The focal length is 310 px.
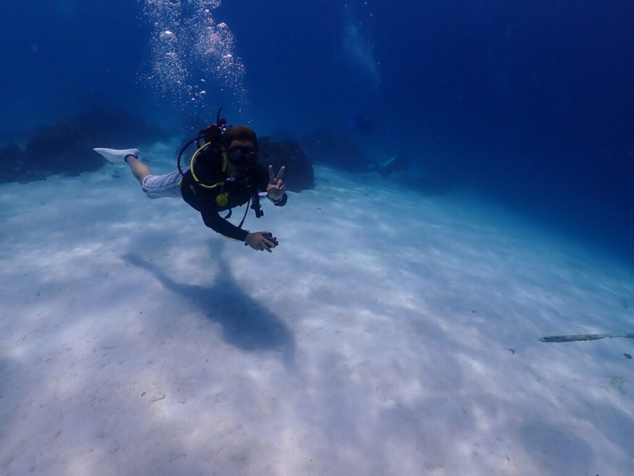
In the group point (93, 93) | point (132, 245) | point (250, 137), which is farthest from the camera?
point (93, 93)

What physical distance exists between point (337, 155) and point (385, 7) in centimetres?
5555

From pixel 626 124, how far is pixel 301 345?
68.9 meters

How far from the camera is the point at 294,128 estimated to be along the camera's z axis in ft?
120

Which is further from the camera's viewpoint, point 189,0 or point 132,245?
point 189,0

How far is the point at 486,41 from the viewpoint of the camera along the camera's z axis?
180 feet

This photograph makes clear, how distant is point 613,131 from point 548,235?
45.3 metres

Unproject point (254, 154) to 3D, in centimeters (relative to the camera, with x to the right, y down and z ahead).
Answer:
(-75, -100, 368)

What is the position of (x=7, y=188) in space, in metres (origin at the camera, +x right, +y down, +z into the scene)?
(-8.45, -1.35, 8.48)

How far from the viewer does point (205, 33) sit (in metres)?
49.0

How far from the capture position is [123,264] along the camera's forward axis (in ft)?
16.5

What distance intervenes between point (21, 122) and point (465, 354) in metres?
44.7

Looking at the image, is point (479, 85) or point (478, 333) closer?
point (478, 333)

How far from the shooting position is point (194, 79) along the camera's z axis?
223ft

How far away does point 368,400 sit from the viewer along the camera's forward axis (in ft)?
10.6

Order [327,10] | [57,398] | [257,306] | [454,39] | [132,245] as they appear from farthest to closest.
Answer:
[327,10], [454,39], [132,245], [257,306], [57,398]

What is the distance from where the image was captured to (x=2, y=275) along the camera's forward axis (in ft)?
14.5

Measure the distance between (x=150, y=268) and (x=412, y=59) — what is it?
9191cm

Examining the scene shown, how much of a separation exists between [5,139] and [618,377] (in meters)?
29.5

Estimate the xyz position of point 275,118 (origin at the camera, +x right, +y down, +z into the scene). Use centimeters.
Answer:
(-738, -2147, 5556)

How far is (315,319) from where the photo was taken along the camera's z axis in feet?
14.2

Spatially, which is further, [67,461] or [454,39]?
[454,39]

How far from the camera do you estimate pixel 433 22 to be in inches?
2366
